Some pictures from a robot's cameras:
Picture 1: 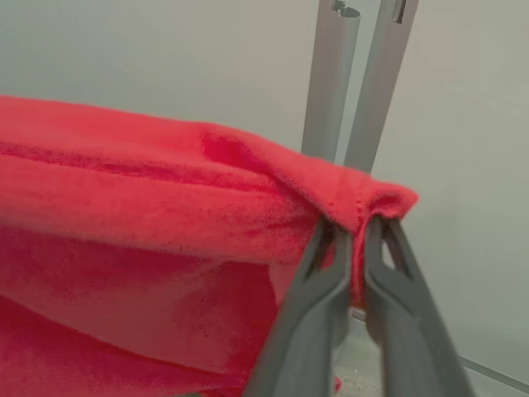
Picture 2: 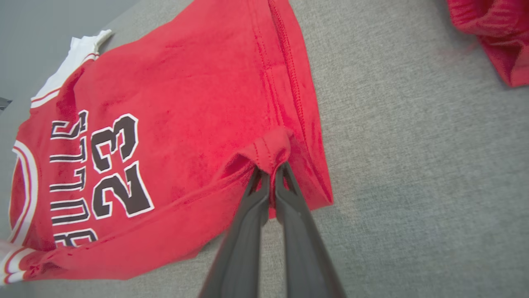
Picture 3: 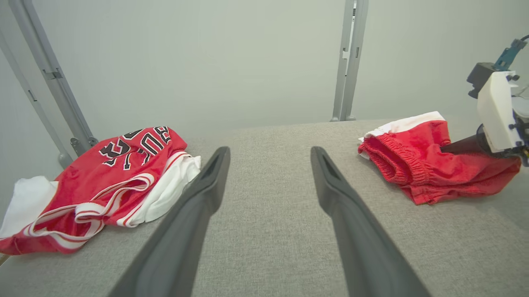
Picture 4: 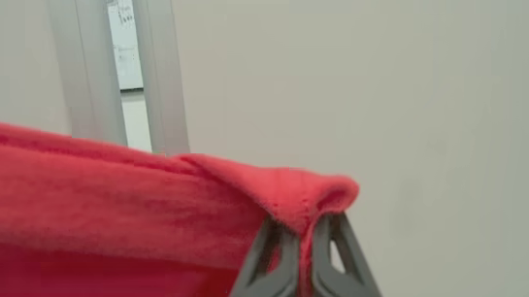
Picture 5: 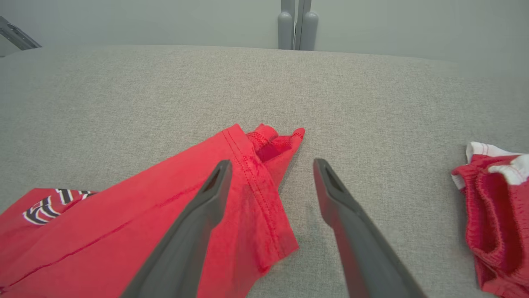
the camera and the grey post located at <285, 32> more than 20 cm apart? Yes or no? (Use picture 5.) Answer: Yes
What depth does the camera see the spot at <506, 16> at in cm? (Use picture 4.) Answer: 37.8 cm
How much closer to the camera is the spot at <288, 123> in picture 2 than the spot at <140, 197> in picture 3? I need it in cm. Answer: 12.9 cm
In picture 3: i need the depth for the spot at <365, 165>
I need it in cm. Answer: 31.6 cm
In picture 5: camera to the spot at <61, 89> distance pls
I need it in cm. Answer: 31.4 cm
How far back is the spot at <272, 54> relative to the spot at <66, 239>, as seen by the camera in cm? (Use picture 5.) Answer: 16.8 cm
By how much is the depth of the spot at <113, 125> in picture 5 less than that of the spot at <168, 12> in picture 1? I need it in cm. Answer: 14.6 cm
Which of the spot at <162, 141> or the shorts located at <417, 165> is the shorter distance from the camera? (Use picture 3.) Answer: The shorts located at <417, 165>
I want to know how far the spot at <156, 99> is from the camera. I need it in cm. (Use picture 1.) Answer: 48.0 cm
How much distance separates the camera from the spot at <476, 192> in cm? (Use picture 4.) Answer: 38.7 cm
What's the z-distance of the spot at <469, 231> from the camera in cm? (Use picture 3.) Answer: 21.2 cm
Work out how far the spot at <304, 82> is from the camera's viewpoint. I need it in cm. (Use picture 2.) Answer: 14.8 cm
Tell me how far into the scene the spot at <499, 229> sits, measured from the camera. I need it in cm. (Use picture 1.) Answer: 44.9 cm
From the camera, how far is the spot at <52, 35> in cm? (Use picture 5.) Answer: 70.2 cm
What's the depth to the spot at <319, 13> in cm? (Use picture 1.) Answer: 37.9 cm
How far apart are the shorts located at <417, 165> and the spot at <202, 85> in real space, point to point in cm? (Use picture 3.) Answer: 67.7 cm
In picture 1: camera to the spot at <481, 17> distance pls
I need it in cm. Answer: 33.8 cm
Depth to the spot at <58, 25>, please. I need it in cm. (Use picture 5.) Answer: 65.9 cm
